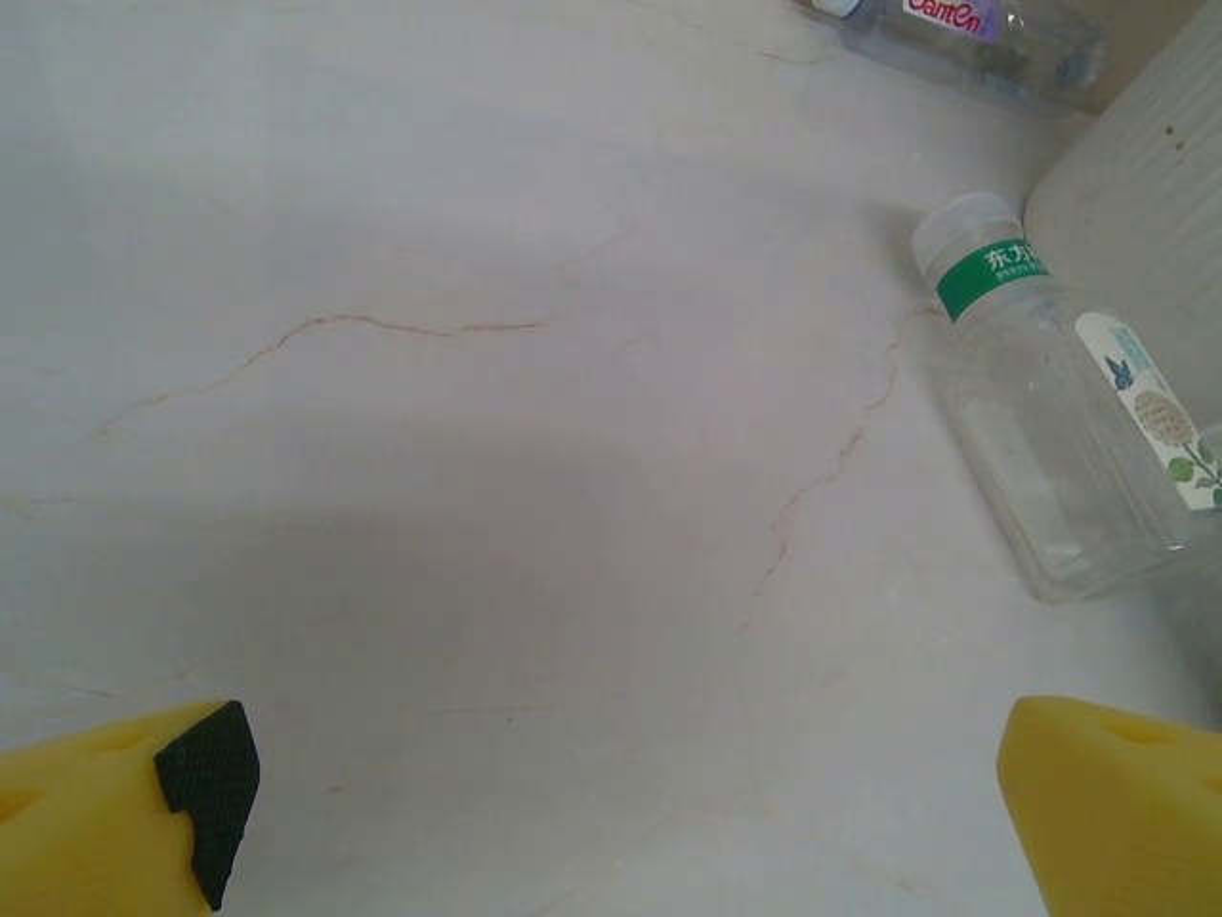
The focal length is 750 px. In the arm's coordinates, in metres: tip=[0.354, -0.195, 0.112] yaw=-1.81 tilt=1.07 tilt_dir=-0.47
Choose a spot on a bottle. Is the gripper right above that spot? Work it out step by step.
Bottle: pixel (1093, 463)
Going straight down, the gripper lands at: (463, 827)
Error right in the picture: about 0.197 m
Error up in the picture: about 0.116 m
Picture right, in the arm's axes = (cos(yaw), sin(yaw)) = (cos(-1.81), sin(-1.81)) = (-0.237, -0.972)
Picture up, in the arm's axes = (-sin(yaw), cos(yaw)) = (0.972, -0.237)
Move = error right * picture right + error up * picture up = 0.197 * (-0.237, -0.972) + 0.116 * (0.972, -0.237) = (0.066, -0.219) m
Target = tip + move = (0.354, -0.195) + (0.066, -0.219) = (0.420, -0.414) m
Length of the move = sqrt(0.066^2 + (-0.219)^2) = 0.229 m
Lined up (within 0.02 m)? 0.229 >= 0.02, so no
